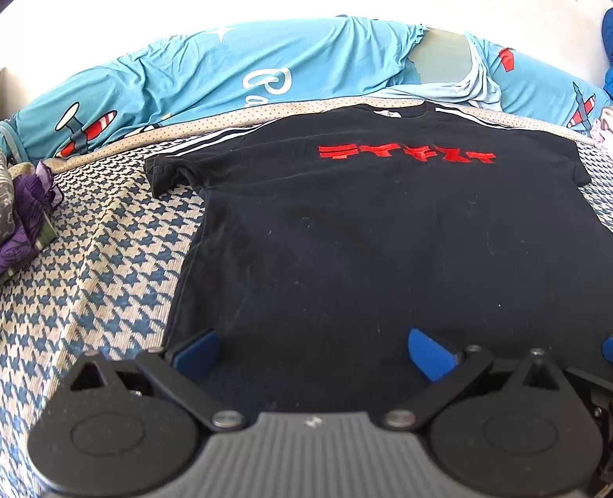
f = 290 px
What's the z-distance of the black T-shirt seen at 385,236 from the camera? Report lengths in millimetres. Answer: 198 millimetres
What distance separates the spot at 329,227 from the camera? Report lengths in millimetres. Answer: 205 millimetres
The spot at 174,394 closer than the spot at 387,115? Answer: yes
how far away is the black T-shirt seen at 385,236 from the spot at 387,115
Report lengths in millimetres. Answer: 272 millimetres
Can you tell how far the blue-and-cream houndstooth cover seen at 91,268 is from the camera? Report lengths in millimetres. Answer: 194 millimetres
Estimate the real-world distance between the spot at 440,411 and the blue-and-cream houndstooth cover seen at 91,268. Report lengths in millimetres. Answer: 252 millimetres
